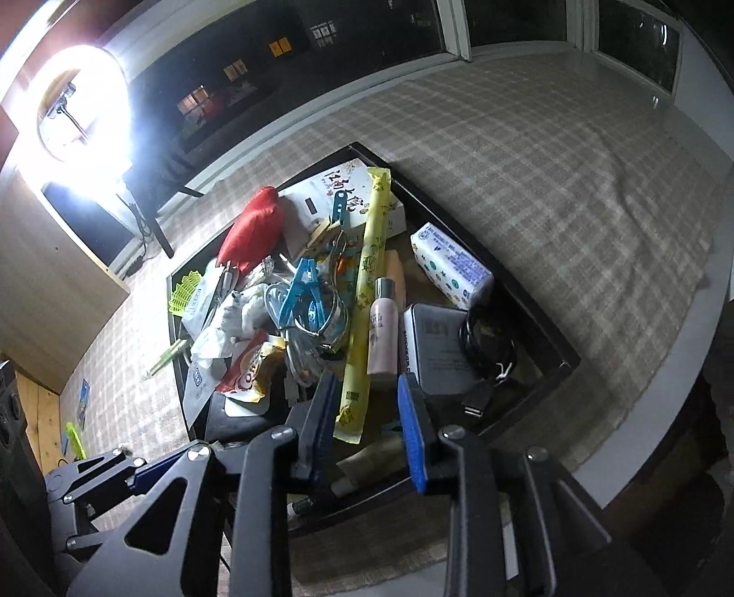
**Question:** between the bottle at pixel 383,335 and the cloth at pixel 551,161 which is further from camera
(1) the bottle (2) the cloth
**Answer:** (2)

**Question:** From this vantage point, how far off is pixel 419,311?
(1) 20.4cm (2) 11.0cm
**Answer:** (1)

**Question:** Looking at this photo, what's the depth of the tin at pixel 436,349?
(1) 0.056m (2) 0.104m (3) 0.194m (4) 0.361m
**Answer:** (3)

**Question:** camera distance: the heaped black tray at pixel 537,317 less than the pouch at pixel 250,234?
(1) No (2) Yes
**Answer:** (2)

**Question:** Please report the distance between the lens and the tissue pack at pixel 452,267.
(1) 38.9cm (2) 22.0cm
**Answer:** (2)

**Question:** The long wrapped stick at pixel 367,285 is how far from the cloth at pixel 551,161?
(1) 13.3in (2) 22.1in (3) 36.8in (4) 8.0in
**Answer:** (1)

